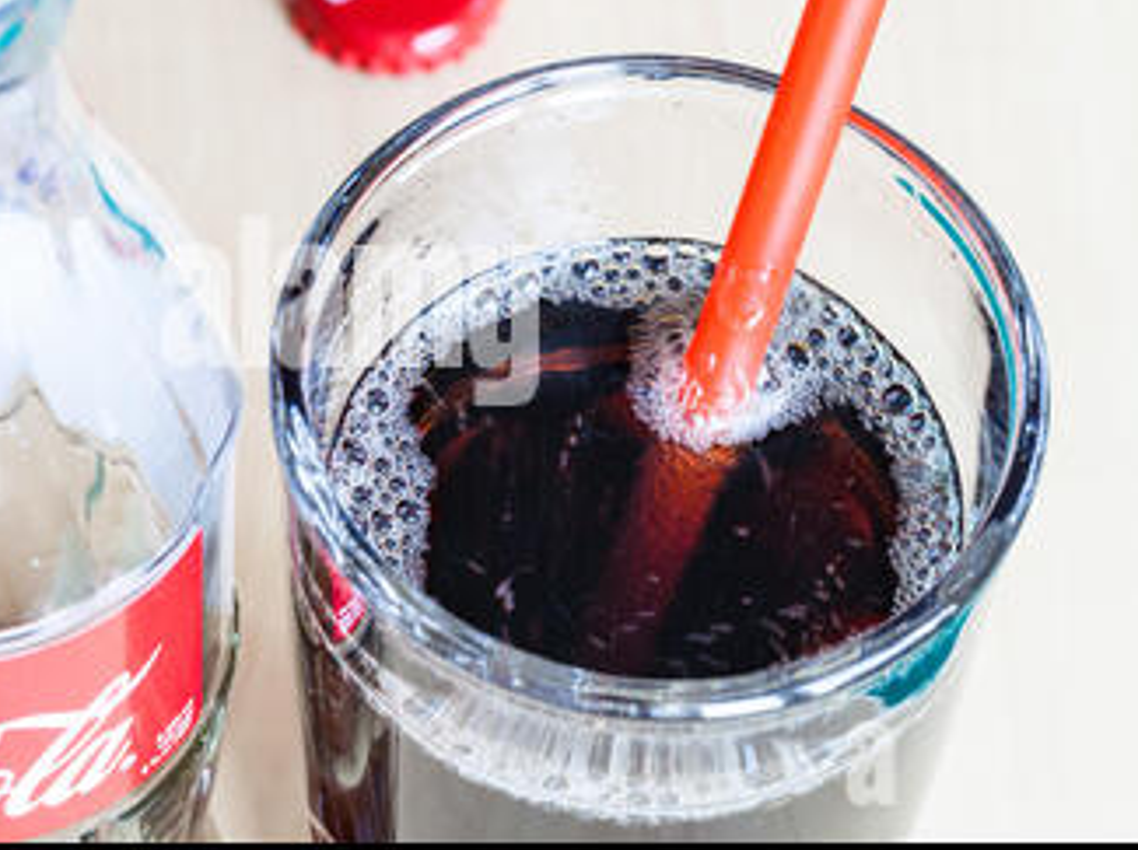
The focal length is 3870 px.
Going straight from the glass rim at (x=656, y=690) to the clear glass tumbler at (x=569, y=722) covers 12 mm.
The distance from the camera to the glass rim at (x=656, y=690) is 416 mm.
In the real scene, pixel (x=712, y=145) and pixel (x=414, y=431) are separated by 52 mm, point to point.
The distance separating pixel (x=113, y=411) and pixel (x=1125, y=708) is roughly 151 mm.
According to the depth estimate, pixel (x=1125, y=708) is 529 mm from the camera.
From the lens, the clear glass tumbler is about 423 mm away.
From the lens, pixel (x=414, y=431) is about 469 mm away.
